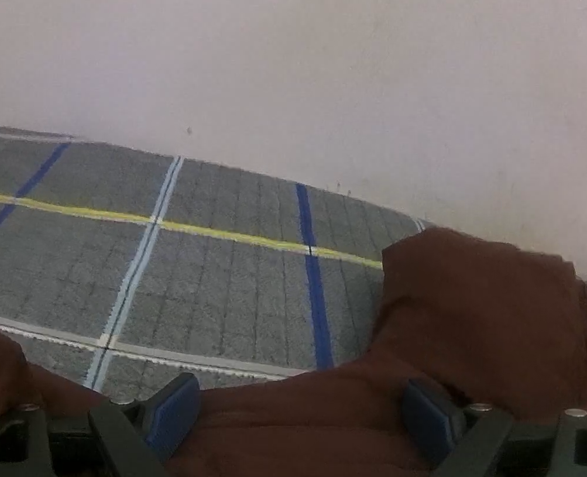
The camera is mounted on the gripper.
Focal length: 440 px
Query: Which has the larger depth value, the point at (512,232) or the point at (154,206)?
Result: The point at (512,232), it's more distant.
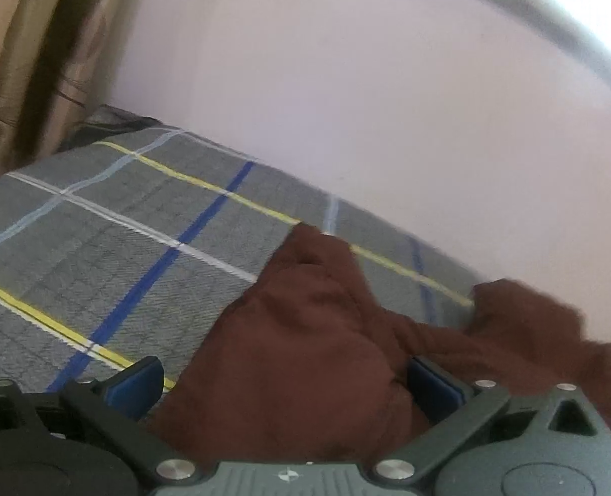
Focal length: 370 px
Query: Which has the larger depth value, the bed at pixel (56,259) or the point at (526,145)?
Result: The point at (526,145), it's more distant.
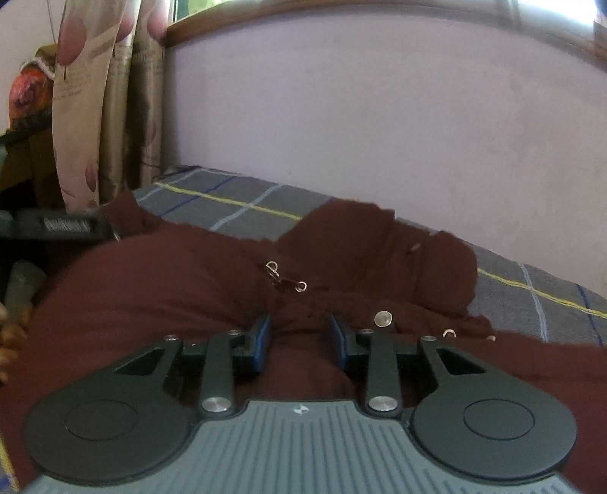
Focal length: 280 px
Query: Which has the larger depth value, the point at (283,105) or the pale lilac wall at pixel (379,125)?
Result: The point at (283,105), it's more distant.
